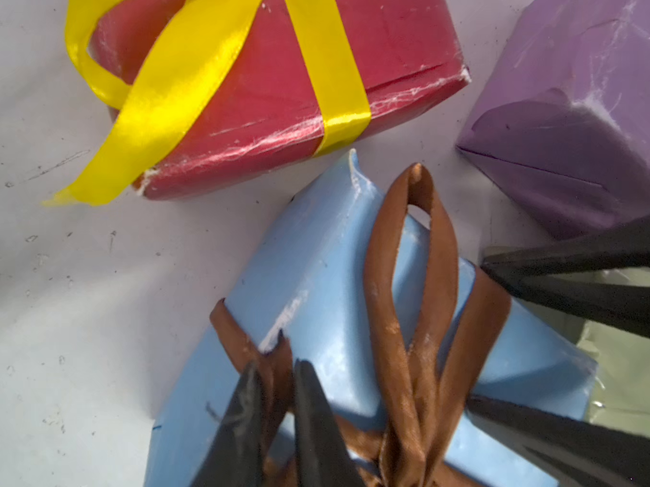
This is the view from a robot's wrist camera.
Prompt: If the robot grabbed at the view's centre and missed the tied yellow bow at column 181, row 52, which way should the next attempt move, right or left?
Response: left

Prompt: If a spotlight crossed the photo starting at the left edge, would it light the lilac box at column 629, row 63 before or after lighting the centre?
Response: after

